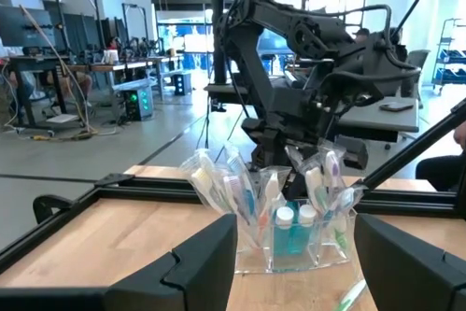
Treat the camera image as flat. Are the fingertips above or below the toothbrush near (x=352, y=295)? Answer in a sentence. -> The fingertips appear above the toothbrush near (x=352, y=295) in the camera image.
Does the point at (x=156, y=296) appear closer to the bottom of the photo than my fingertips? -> Yes.
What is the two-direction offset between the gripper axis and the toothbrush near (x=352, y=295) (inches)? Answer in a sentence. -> The in-plane displacement from the gripper axis to the toothbrush near (x=352, y=295) amounts to 3.9 inches right and 8.9 inches down.
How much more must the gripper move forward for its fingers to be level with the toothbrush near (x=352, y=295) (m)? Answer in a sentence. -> In the pointing direction, the distance still to close between the jaws and the toothbrush near (x=352, y=295) is 0.211 metres.
